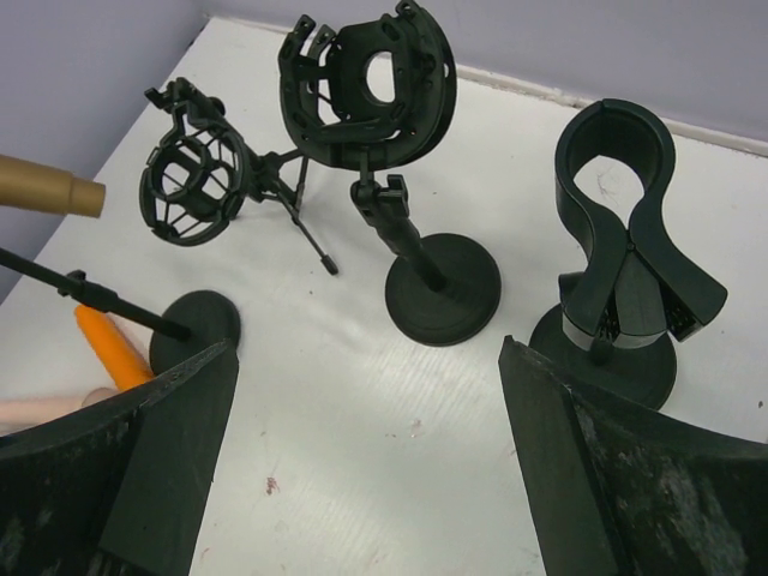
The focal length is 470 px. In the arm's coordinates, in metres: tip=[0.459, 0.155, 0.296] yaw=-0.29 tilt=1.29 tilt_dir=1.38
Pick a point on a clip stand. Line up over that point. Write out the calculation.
Clip stand: at (639, 291)
Where the gripper would land: (490, 438)
Error right in the image: about 0.088 m
Error up in the image: about 0.025 m
Image right, in the arm's axes = (cos(yaw), sin(yaw)) = (cos(-0.29), sin(-0.29)) = (0.958, -0.286)
Image up, in the arm's axes = (-sin(yaw), cos(yaw)) = (0.286, 0.958)
Move = error right * image right + error up * image up = 0.088 * (0.958, -0.286) + 0.025 * (0.286, 0.958) = (0.091, -0.001) m
Target = tip + move = (0.459, 0.155) + (0.091, -0.001) = (0.550, 0.154) m
Distance to move = sqrt(0.091^2 + (-0.001)^2) = 0.091 m
Lined up already (within 0.02 m)? 0.091 >= 0.02, so no
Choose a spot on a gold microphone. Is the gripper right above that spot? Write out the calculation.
Gold microphone: at (30, 186)
Where the gripper would land: (490, 438)
Error right in the image: about -0.228 m
Error up in the image: about 0.132 m
Image right, in the arm's axes = (cos(yaw), sin(yaw)) = (cos(-0.29), sin(-0.29)) = (0.958, -0.286)
Image up, in the arm's axes = (-sin(yaw), cos(yaw)) = (0.286, 0.958)
Move = error right * image right + error up * image up = -0.228 * (0.958, -0.286) + 0.132 * (0.286, 0.958) = (-0.181, 0.192) m
Target = tip + move = (0.459, 0.155) + (-0.181, 0.192) = (0.278, 0.347) m
Distance to move = sqrt((-0.181)^2 + 0.192^2) = 0.264 m
Lined up (within 0.02 m)? 0.264 >= 0.02, so no
